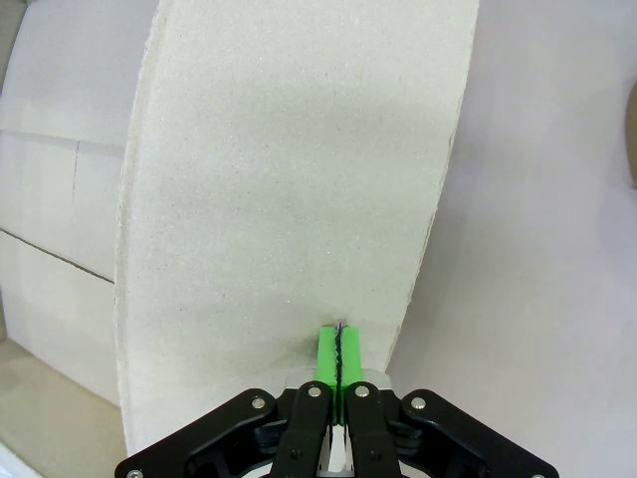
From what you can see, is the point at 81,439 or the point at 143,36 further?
the point at 81,439

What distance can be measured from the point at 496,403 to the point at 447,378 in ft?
0.147

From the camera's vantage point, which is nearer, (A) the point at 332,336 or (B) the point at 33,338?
(A) the point at 332,336

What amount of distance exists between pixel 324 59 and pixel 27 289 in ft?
1.063

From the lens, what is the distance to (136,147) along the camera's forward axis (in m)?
0.111

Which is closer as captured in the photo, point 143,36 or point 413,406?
point 413,406

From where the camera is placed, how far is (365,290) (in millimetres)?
137

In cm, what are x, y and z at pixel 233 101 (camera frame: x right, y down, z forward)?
(-2.9, -5.0, 11.2)

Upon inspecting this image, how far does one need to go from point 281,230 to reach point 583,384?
24.0 cm

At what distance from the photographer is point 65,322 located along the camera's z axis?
0.252 metres

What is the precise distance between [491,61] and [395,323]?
150 millimetres

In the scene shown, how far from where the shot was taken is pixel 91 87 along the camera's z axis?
0.201 m

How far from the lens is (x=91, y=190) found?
0.219 meters

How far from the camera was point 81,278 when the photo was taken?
0.780 feet

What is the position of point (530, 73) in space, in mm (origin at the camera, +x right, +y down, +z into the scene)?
(119, -99, 162)

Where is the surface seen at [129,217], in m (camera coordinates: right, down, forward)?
(-0.068, -0.011, 0.117)

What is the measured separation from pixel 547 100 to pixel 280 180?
6.37 inches

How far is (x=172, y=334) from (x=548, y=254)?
0.665 feet

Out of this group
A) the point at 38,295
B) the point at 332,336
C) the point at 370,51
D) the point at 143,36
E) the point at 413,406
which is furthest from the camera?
the point at 38,295

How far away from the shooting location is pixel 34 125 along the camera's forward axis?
0.216 meters

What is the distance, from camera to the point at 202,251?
125 millimetres

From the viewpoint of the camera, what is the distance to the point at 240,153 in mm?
118

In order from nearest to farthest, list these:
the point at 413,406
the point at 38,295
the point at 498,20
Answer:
the point at 413,406, the point at 498,20, the point at 38,295
